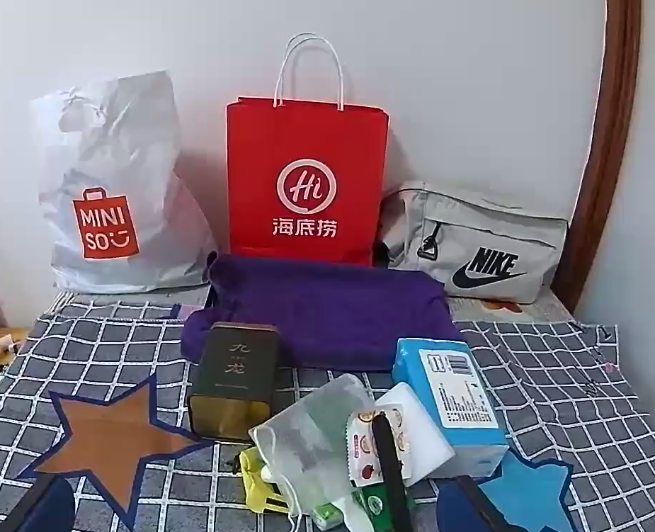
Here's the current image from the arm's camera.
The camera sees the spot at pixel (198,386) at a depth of 0.381 m.
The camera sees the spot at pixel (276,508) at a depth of 0.315 m.
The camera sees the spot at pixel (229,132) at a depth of 0.586 m.
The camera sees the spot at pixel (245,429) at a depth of 0.394 m.
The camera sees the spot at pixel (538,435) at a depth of 0.447 m.
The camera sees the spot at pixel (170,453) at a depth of 0.371 m.
